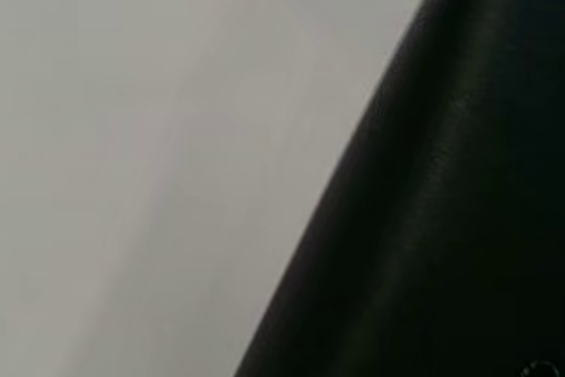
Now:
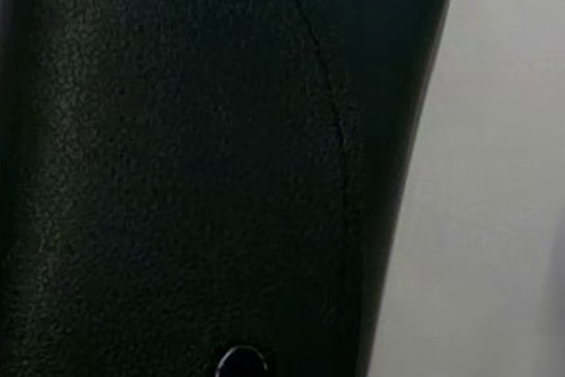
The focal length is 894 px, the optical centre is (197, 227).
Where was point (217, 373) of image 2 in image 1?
out of view
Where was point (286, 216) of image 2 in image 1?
out of view
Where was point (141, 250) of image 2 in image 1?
[486, 270]
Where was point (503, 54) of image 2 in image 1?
out of view
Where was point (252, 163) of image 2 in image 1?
out of view
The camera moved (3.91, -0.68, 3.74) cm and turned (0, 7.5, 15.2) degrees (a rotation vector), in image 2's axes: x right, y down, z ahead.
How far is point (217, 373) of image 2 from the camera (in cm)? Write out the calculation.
Same point in image 1: out of view, so can't triangulate
Depth by eye ≈ 13.0 cm
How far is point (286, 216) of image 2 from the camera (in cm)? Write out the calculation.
Same point in image 1: out of view, so can't triangulate
Depth by eye ≈ 13.2 cm
